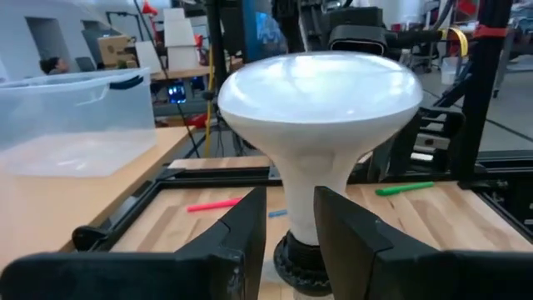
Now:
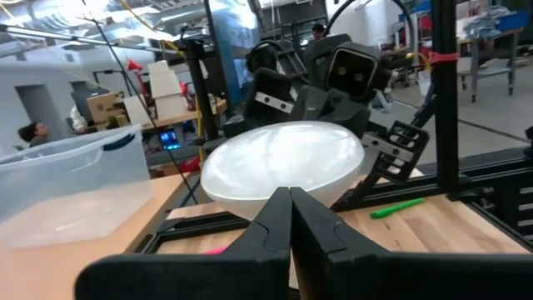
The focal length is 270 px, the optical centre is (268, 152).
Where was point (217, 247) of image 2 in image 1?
[214, 201]
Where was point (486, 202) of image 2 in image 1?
[496, 196]
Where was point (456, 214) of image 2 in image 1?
[465, 202]
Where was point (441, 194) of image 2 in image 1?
[453, 181]
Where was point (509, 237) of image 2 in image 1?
[517, 232]
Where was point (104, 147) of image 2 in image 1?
[110, 85]
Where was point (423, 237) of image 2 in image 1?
[427, 219]
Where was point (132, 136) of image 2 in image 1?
[141, 78]
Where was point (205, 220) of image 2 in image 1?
[206, 174]
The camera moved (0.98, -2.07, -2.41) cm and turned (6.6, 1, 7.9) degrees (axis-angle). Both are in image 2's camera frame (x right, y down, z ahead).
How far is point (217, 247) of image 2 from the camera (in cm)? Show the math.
Same point in image 1: (214, 201)
Lens distortion: small
Without the rotation = (214, 201) rotated by (-6.6, -1, -7.9) degrees = (217, 242)
Shift in y = 242 - 247 = -5 px, too small to triangulate
Depth by eye ≈ 61.2 cm
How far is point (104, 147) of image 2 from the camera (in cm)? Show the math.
Same point in image 1: (110, 85)
Lens distortion: small
Without the rotation = (110, 85) rotated by (-6.6, -1, -7.9) degrees = (101, 139)
Shift in y = 139 - 147 = -8 px, too small to triangulate
Depth by eye ≈ 71.5 cm
